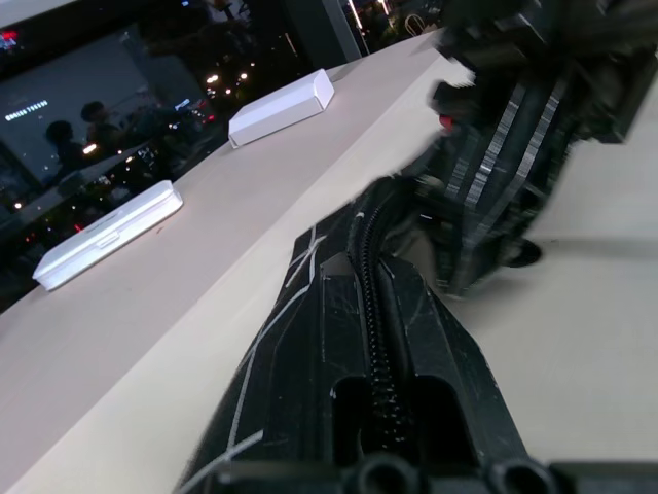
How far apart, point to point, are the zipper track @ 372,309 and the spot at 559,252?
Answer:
0.134 m
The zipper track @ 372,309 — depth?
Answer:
0.071 m
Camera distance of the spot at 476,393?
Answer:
0.061 m
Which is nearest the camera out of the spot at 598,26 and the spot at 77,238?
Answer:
the spot at 598,26
